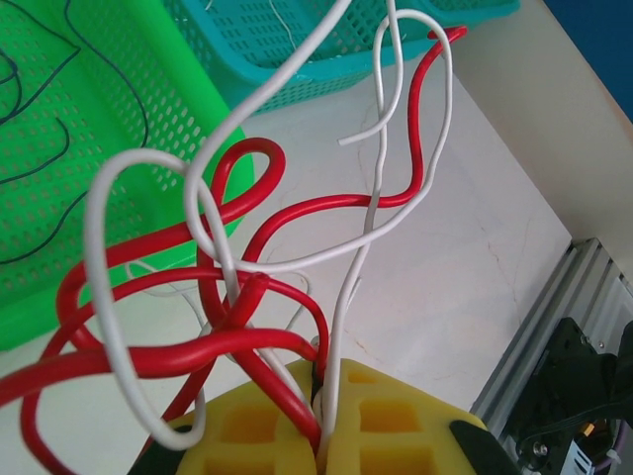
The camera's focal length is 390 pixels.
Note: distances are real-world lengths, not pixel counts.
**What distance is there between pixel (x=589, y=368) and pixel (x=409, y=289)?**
They're about 19cm apart.

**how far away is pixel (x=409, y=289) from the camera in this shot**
The depth is 39cm.

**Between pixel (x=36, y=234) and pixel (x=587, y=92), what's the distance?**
My estimate is 68cm.

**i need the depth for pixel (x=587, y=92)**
It's about 55cm away.

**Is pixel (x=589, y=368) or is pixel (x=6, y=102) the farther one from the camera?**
My answer is pixel (x=589, y=368).

